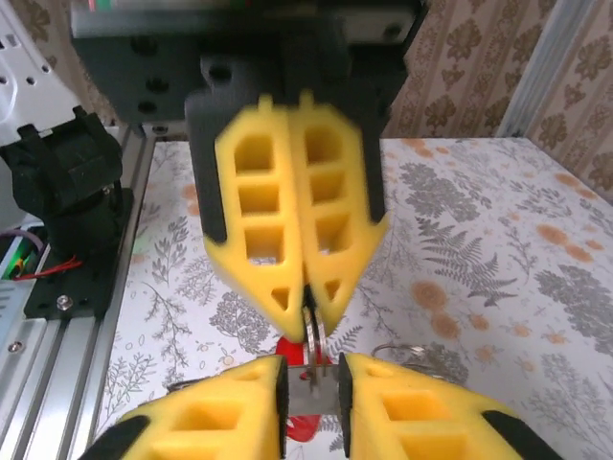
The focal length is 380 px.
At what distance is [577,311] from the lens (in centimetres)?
41.3

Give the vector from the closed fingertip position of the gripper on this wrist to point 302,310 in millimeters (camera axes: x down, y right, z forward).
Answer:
(-13, -3, 11)

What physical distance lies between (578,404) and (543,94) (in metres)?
0.637

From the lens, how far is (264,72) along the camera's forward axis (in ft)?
0.333

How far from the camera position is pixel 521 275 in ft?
1.472

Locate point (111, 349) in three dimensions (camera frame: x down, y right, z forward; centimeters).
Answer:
(10.7, -17.8, 33.4)

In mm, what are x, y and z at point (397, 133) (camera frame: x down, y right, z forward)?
(-200, 183, 778)

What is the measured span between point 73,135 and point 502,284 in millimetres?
471

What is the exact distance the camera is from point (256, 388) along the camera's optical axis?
0.073m

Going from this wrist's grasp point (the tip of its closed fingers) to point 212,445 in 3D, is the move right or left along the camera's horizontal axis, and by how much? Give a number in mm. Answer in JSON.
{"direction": "left", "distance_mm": 16}

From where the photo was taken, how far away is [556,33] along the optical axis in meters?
0.679

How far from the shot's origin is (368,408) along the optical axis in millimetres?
65

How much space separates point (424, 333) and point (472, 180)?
0.331m

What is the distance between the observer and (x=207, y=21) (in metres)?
0.097

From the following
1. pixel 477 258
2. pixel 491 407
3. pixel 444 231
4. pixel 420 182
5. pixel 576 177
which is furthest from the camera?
pixel 576 177

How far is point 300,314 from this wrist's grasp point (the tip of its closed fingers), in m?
0.016

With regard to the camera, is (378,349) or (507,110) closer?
(378,349)

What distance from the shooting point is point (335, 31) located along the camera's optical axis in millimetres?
102

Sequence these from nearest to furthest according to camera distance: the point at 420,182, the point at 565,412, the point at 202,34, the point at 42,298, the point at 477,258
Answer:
the point at 202,34 < the point at 565,412 < the point at 42,298 < the point at 477,258 < the point at 420,182

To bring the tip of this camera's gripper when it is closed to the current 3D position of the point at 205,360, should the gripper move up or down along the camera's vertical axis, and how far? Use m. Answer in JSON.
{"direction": "down", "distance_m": 0.081}

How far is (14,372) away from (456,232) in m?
0.496

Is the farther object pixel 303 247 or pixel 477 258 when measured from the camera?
pixel 477 258

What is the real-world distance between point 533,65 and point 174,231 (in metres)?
0.733

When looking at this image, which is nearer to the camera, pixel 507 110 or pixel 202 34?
pixel 202 34

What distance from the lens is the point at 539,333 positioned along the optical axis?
386 mm

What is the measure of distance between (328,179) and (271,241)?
2.4cm

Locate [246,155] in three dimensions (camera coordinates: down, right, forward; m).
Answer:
(-0.020, -0.017, 0.101)
